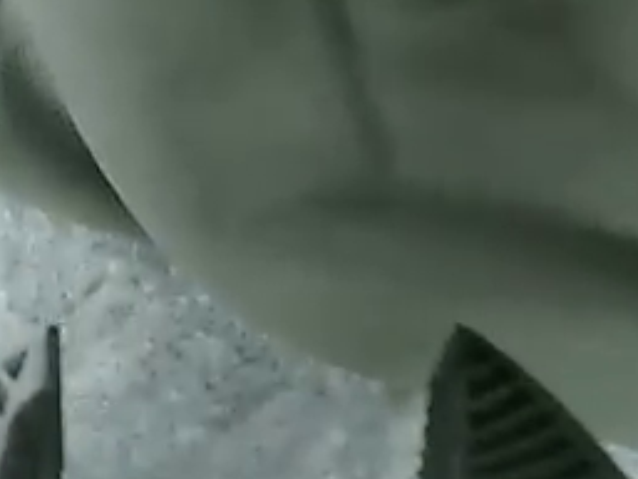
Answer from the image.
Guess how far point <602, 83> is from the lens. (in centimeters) 19.9 centimeters.
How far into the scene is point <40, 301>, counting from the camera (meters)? 0.215 meters.
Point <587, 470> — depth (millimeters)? 108 millimeters.
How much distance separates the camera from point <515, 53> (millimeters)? 195 millimeters.
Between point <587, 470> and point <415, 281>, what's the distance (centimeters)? 9.9 centimeters.
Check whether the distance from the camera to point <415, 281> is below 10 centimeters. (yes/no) No.
